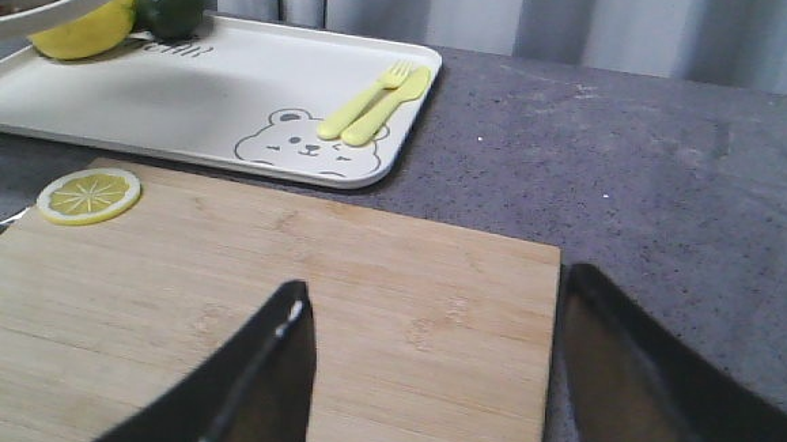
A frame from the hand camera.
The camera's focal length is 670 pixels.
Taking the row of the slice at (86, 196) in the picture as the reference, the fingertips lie below it.
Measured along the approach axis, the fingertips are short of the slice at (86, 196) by 28.9 centimeters.
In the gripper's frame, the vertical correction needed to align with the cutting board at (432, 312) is 14.4 centimeters down.
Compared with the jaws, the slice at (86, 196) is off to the left.
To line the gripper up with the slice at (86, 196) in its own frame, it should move 22.4 centimeters left and 11.3 centimeters down.
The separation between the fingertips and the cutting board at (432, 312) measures 25.4 centimeters.
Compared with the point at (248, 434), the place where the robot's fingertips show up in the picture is higher.
